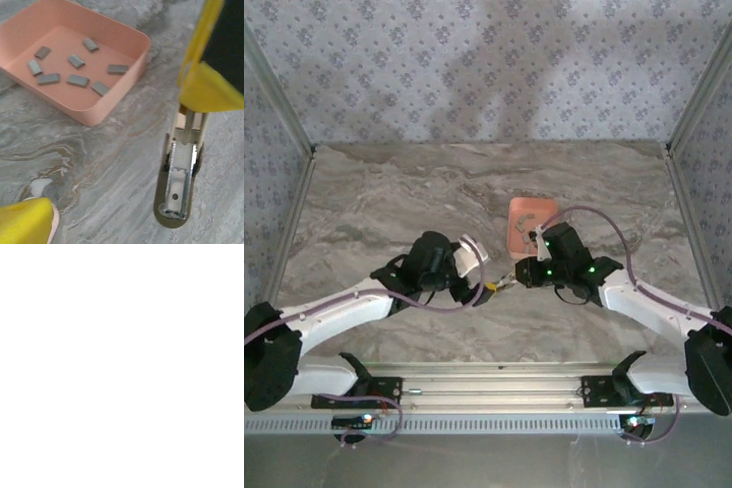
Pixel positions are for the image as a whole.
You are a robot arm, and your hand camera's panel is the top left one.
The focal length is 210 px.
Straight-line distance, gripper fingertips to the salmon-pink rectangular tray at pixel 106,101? Approx. 15.0 centimeters.
